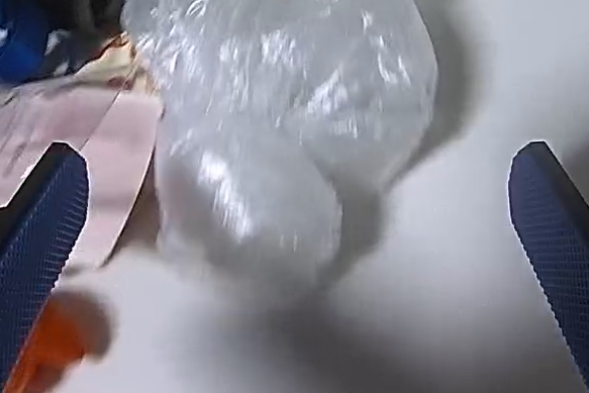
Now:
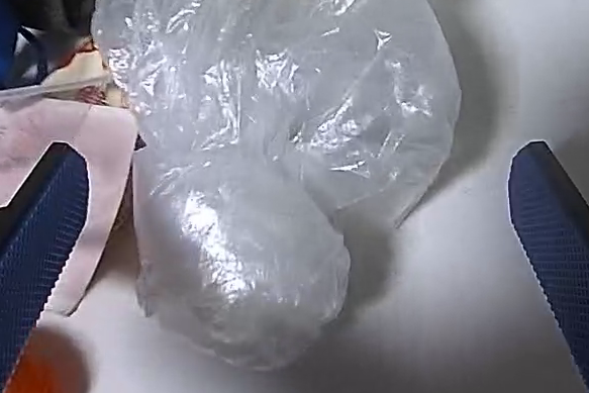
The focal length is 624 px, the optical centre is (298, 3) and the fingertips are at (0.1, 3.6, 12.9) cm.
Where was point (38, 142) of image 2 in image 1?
[63, 131]
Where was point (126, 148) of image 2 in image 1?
[150, 124]
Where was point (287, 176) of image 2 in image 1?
[287, 133]
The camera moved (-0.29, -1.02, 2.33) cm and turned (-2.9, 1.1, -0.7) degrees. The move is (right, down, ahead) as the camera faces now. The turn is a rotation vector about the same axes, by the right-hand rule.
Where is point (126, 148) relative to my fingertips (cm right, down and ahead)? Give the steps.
Match in image 1: (150, 124)
Lens distortion: small
Without the rotation = (150, 124) rotated by (2.9, -1.1, 0.7) degrees = (137, 90)
Disparity in y = 90 - 148 = -58 px
Pixels from centre = 90 - 3 = 87 px
Depth = (focal length * move down - pixels from centre * move ahead) / disparity = (624 * (-1.02) - 87 * 2.33) / (-58) = (-636.48 - 202.71) / (-58) = -839.19 / (-58) = 14.5 cm
Right of the camera ≈ -4.2 cm
Down from the camera ≈ 3.5 cm
Offset = (right, down, depth) - fingertips = (-4.2, 3.5, 14.5) - (0.1, 3.6, 12.9) = (-4.3, -0.1, 1.6) cm
Would closing now pinch that exact spot? no
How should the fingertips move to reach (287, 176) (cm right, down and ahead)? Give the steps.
Match in image 1: (287, 133)
Lens distortion: small
Without the rotation = (287, 133) rotated by (2.9, -1.1, 0.7) degrees = (274, 100)
Disparity in y = 100 - 176 = -76 px
Pixels from centre = 100 - 3 = 97 px
Depth = (focal length * move down - pixels from centre * move ahead) / disparity = (624 * (-1.02) - 97 * 2.33) / (-76) = (-636.48 - 226.01) / (-76) = -862.49 / (-76) = 11.3 cm
Right of the camera = (x - centre x) * depth / focal length = (287 - 298) * 11.3 / 624 = -0.2 cm
Down from the camera = (y - centre y) * depth / focal length = (176 - 3) * 11.3 / 624 = 3.1 cm
Offset = (right, down, depth) - fingertips = (-0.2, 3.1, 11.3) - (0.1, 3.6, 12.9) = (-0.3, -0.5, -1.6) cm
Would closing now pinch that exact spot? yes
